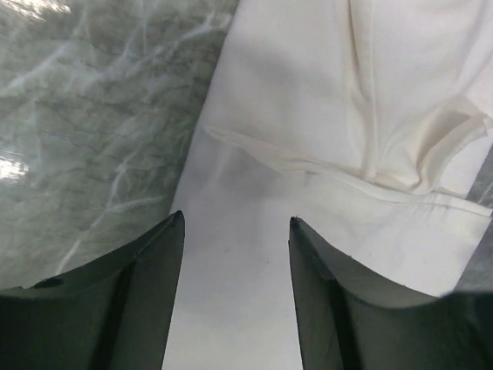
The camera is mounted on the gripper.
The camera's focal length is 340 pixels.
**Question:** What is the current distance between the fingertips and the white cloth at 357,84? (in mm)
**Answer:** roughly 113 mm

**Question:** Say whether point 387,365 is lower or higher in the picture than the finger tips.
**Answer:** lower

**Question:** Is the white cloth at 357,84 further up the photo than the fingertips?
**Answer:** yes

